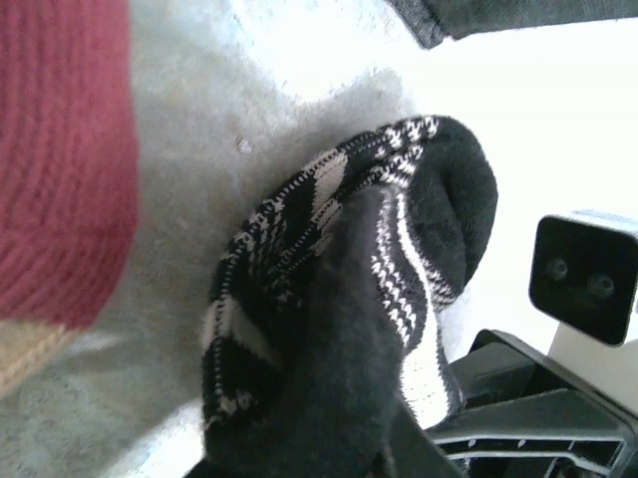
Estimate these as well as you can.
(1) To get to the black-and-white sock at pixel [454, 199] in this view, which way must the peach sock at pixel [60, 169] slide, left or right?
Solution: right
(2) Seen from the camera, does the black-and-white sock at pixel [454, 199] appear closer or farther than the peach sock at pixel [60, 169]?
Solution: farther
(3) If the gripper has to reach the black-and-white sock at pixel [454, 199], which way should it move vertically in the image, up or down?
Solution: up
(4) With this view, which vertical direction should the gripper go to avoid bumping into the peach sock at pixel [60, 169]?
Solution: down
